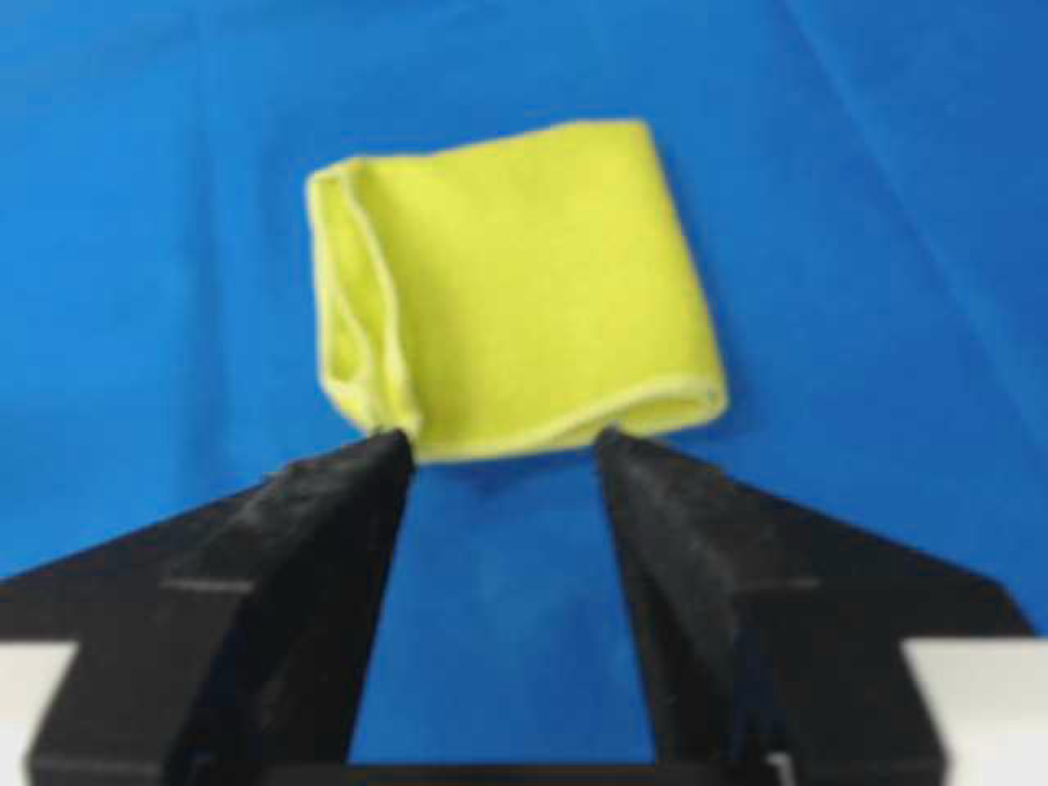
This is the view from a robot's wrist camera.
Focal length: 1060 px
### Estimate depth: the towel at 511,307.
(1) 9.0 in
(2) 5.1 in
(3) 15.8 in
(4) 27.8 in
3

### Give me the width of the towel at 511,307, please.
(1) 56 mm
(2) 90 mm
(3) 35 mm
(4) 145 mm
4

